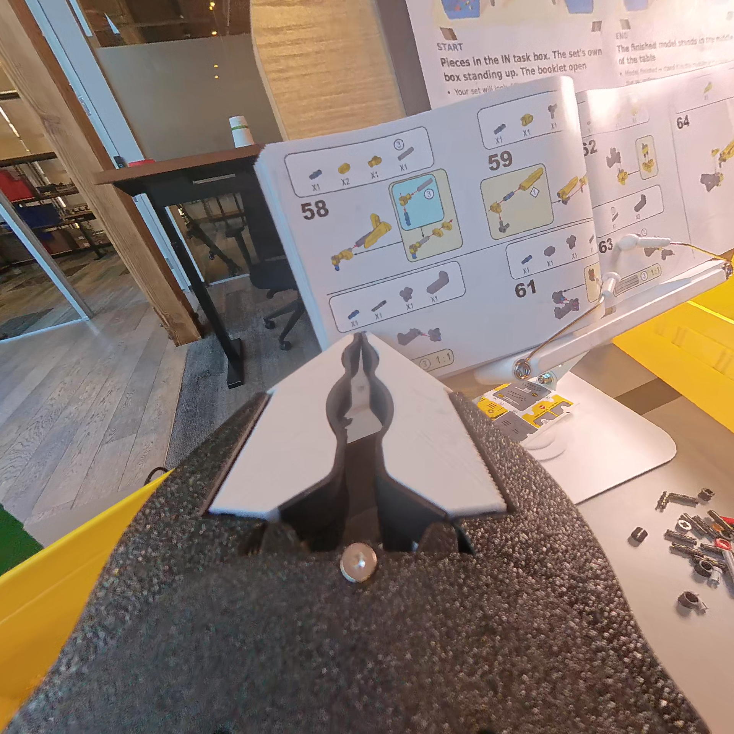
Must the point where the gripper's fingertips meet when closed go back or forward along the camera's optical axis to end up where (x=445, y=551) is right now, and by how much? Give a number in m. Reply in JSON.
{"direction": "back", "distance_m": 0.096}

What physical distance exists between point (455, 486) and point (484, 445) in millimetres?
16

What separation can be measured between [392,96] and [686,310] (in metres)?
0.349

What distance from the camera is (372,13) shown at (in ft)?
0.477

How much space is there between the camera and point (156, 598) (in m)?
0.051

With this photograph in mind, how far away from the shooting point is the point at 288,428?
0.083 meters

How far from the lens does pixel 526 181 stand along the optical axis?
0.158 meters

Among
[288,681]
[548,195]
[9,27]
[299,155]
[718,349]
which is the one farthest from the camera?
[9,27]

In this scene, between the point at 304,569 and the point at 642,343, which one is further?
the point at 642,343

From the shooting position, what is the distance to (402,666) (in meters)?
0.041

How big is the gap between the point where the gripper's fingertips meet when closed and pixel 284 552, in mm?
109

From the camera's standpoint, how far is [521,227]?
161mm

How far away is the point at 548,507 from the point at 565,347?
13.8 centimetres

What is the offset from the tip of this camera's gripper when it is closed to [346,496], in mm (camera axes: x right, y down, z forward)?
(-19, 140, 145)

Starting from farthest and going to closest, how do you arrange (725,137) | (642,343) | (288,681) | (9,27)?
1. (9,27)
2. (642,343)
3. (725,137)
4. (288,681)

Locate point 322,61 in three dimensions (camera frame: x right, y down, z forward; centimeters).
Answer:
(-2.0, -14.1, 14.2)

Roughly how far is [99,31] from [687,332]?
154.81 inches

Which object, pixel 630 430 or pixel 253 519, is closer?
pixel 253 519

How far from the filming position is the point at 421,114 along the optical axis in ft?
0.478

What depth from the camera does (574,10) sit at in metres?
0.178

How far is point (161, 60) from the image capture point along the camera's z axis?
8.004ft

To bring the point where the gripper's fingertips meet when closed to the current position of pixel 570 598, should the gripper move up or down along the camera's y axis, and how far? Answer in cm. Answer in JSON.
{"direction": "down", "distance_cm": 5.3}

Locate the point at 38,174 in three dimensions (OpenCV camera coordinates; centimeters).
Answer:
(-478.2, -281.0, 448.7)

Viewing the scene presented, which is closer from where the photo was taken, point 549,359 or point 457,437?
point 457,437

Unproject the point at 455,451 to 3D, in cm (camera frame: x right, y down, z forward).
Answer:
(2.2, 2.1, 7.7)

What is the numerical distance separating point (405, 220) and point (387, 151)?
31 millimetres

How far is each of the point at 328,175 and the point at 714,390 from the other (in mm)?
401
